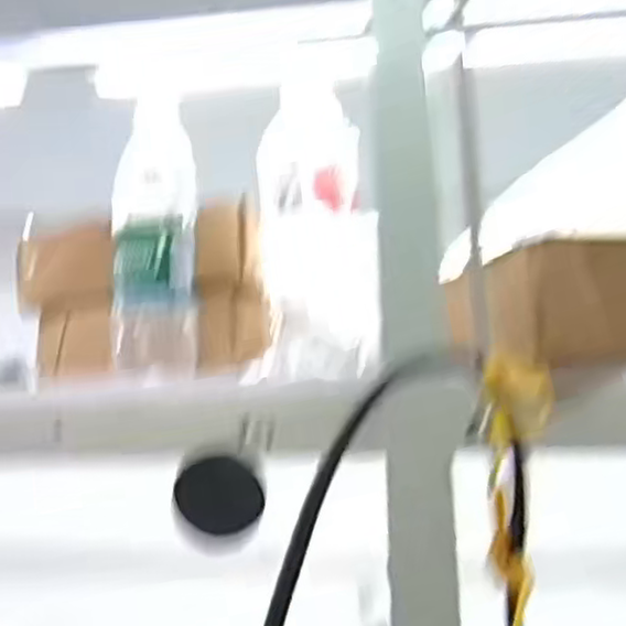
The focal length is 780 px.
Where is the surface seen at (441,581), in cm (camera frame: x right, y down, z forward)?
(10.8, 22.7, 66.9)

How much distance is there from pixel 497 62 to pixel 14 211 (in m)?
0.622

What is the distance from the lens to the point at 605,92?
0.926 metres

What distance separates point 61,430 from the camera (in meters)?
0.528

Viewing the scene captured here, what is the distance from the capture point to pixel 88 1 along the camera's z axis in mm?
2482

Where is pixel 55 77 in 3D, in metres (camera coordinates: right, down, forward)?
(-0.405, -0.370, 1.216)

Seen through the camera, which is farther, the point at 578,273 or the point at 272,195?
the point at 272,195

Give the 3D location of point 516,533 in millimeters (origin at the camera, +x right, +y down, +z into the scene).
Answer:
(69, 75, 269)

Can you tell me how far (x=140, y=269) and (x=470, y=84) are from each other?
0.633m

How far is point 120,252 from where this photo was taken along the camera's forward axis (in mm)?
588

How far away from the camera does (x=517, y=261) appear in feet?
1.617

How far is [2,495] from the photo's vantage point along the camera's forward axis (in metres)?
2.147

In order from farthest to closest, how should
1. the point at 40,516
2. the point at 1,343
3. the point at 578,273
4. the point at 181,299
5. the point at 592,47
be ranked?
the point at 40,516
the point at 592,47
the point at 1,343
the point at 181,299
the point at 578,273

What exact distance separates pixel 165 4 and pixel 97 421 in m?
2.255

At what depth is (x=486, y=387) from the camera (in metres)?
0.274

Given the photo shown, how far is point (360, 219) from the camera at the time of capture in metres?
0.547

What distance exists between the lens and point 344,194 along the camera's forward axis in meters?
0.546

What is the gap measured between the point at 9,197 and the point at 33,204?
3.6cm

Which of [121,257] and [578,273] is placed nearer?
[578,273]

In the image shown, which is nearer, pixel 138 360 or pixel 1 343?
pixel 138 360

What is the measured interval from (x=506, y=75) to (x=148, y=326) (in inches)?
25.23

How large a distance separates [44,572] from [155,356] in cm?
189.1

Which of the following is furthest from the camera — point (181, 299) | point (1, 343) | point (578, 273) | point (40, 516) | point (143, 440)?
point (40, 516)
